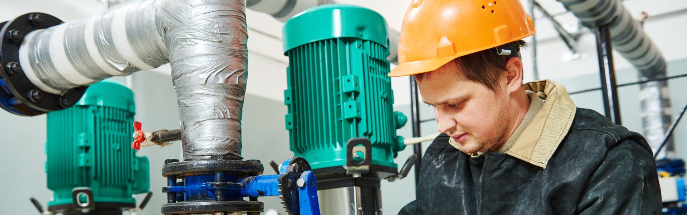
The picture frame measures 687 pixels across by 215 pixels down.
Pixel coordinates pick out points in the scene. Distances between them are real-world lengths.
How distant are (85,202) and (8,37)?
2.43ft

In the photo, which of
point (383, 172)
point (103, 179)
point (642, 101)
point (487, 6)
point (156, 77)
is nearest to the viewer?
point (487, 6)

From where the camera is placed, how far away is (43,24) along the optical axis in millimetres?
1692

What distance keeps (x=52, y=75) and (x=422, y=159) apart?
1219 mm

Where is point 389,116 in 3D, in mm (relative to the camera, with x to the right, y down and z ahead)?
(150, 29, 1585)

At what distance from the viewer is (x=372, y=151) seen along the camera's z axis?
1.49m

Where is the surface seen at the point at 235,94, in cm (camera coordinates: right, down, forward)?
(-26, -3, 115)

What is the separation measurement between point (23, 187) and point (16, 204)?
0.09 metres

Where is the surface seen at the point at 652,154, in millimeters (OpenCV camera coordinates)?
(607, 93, 947)

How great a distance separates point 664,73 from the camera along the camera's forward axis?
365 centimetres

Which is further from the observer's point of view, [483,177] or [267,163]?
[267,163]

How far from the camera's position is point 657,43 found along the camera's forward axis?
366 centimetres

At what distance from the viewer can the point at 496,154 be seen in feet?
3.45

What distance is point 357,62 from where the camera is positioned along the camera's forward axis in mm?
1493

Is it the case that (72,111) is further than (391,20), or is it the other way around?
(391,20)

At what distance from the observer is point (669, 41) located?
360cm

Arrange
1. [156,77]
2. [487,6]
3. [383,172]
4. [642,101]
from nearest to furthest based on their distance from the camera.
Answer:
1. [487,6]
2. [383,172]
3. [156,77]
4. [642,101]

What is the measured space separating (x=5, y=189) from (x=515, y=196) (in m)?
2.42

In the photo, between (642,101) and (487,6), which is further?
(642,101)

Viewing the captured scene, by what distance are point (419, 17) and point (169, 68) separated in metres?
2.45

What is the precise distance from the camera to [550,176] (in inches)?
37.9

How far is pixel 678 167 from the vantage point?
9.48 feet

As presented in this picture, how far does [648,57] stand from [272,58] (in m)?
2.73
